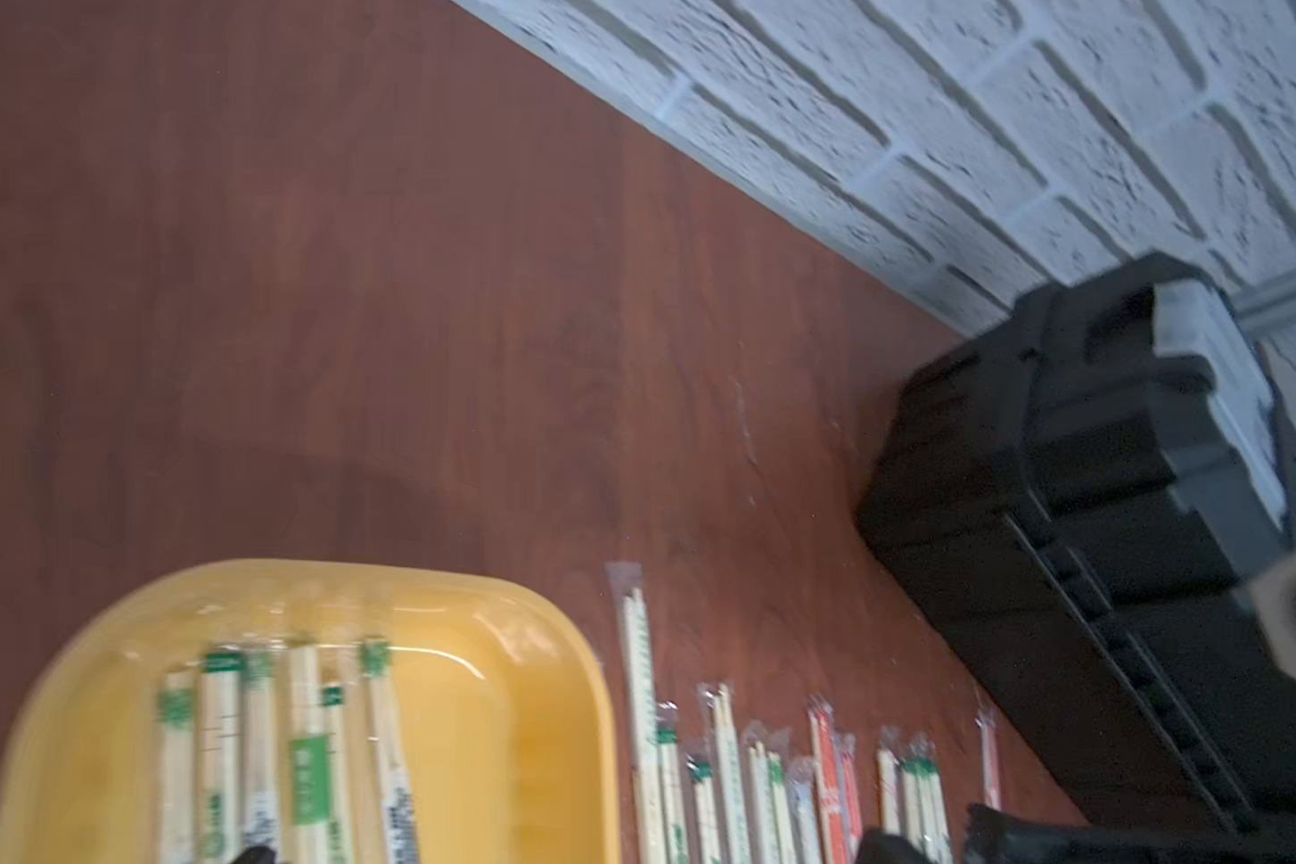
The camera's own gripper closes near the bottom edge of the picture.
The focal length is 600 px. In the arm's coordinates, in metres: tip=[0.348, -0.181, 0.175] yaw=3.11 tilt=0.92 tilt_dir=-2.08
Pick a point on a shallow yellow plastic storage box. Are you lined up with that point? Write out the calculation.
Shallow yellow plastic storage box: pixel (500, 687)
Where the gripper would land if lowered vertically: (366, 776)
Gap right in the image ≈ 0.050 m
Gap up in the image ≈ 0.031 m
Image right, in the arm's axes = (cos(yaw), sin(yaw)) = (cos(3.11), sin(3.11)) = (-1.000, 0.032)
Image up, in the arm's axes = (-sin(yaw), cos(yaw)) = (-0.032, -1.000)
Move = gap right × image right + gap up × image up = 0.050 × (-1.000, 0.032) + 0.031 × (-0.032, -1.000) = (-0.051, -0.029) m
New position = tip + move = (0.348, -0.181) + (-0.051, -0.029) = (0.297, -0.210) m
Length of the move = √((-0.051)² + (-0.029)²) = 0.059 m
Lined up (within 0.02 m)? 0.059 ≥ 0.02, so no
